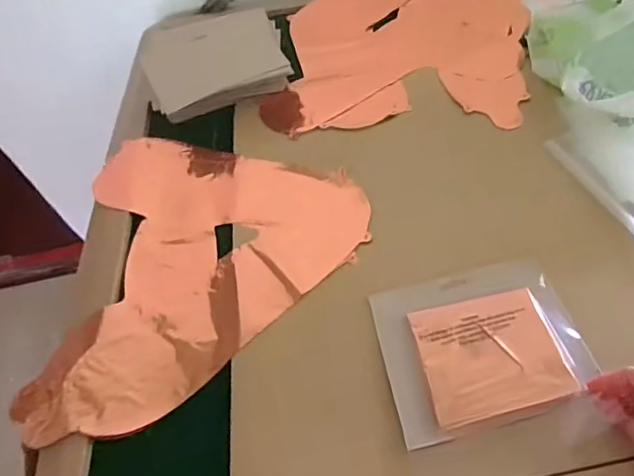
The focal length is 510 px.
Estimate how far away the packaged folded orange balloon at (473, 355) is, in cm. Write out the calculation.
Endpoints: (390, 390), (585, 341)
Physical size: about 20.3 cm
Size in the image = sqrt((585 - 390)^2 + (390 - 341)^2) = 201 px
Depth = focal length * physical size / size in the image = 510 * 20.3 / 201 = 51.5 cm
